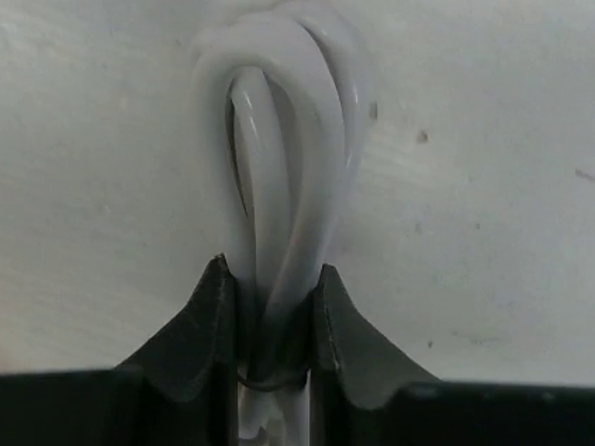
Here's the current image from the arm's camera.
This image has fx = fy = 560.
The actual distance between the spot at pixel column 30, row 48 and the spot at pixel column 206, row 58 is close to 4.1 cm.
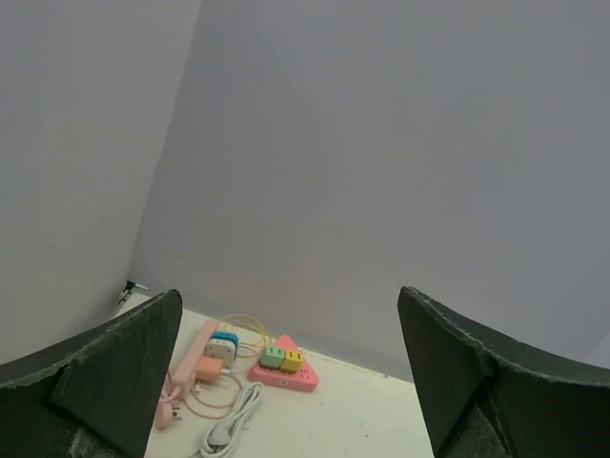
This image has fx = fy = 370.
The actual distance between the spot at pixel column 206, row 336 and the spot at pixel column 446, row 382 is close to 72.1 cm.
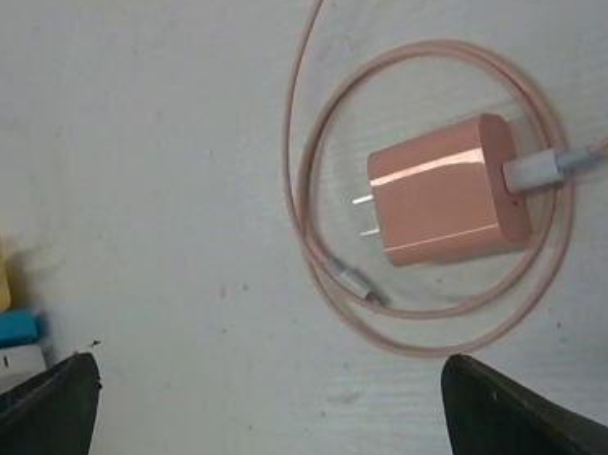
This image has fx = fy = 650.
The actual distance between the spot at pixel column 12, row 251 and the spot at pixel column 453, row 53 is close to 33.0 cm.
